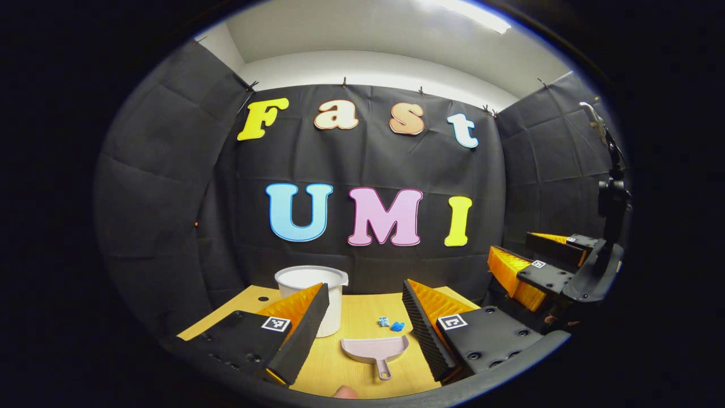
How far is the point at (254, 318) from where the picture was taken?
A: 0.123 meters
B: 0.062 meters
B
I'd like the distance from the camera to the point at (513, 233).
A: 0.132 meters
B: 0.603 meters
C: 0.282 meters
B
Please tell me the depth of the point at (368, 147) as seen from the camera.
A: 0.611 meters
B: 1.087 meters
A
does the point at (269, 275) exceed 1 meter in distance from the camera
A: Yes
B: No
B
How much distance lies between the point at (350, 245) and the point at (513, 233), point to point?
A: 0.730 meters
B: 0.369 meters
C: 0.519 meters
A
